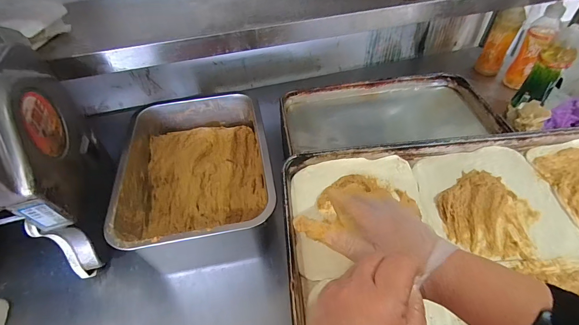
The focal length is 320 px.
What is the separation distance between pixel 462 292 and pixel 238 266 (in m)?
0.42

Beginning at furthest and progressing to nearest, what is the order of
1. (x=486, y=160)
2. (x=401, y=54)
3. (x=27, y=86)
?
1. (x=401, y=54)
2. (x=486, y=160)
3. (x=27, y=86)

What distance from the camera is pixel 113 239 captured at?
0.48m

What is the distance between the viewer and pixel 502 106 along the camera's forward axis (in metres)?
0.88

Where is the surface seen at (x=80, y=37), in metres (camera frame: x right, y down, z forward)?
(-0.417, -0.250, 0.633)

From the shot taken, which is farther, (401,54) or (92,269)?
(401,54)

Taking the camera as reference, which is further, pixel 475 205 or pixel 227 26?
pixel 227 26

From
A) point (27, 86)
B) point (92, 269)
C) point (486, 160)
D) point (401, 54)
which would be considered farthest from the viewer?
point (401, 54)

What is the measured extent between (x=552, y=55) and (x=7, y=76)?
1025 mm

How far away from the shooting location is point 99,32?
2.138ft

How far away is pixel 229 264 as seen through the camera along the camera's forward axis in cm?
59.5

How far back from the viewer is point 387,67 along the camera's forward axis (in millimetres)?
1099

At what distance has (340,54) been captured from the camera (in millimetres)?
1015

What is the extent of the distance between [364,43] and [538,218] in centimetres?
74.6

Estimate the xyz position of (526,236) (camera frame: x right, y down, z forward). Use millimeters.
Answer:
(316, 99, 422)

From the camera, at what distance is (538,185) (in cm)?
47.7

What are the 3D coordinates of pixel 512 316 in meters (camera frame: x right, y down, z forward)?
(0.158, 0.109, 0.225)

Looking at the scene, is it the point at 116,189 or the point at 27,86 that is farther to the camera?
the point at 116,189

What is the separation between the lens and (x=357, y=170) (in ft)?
1.64

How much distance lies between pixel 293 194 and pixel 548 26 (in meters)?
0.81

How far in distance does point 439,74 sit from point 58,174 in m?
0.74

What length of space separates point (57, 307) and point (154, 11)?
618 millimetres

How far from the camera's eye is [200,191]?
655mm
